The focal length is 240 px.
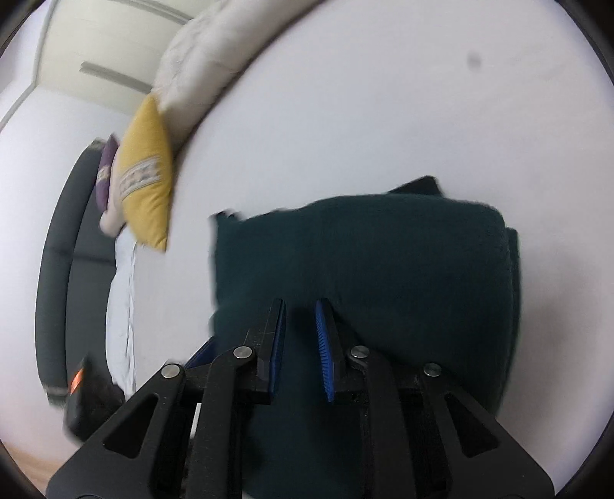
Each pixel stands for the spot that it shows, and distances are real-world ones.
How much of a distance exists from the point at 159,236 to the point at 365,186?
49.5cm

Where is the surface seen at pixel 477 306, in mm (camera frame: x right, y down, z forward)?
(74, 23, 80)

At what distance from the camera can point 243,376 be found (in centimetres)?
7.1

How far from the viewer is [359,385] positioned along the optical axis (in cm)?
6.7

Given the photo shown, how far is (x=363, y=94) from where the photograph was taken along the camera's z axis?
6.02 inches

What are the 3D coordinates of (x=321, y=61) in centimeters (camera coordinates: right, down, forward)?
(1.9, -20.6, 20.1)

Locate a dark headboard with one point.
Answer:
(57,268)

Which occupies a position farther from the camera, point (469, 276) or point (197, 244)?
point (197, 244)

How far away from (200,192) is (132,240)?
868mm

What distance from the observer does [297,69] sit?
0.231 metres

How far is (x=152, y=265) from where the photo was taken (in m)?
0.547

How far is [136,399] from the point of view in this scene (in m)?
0.048

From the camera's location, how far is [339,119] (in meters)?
0.168

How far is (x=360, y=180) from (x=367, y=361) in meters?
0.111

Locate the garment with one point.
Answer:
(383, 261)

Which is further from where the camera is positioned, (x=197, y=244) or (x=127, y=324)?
(x=127, y=324)

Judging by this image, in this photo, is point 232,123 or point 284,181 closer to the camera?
point 284,181

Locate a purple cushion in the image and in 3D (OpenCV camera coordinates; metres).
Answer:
[105, 172], at (-1.007, -0.404, 0.864)

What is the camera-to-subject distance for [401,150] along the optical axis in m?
0.127

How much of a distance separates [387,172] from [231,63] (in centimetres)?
45.0
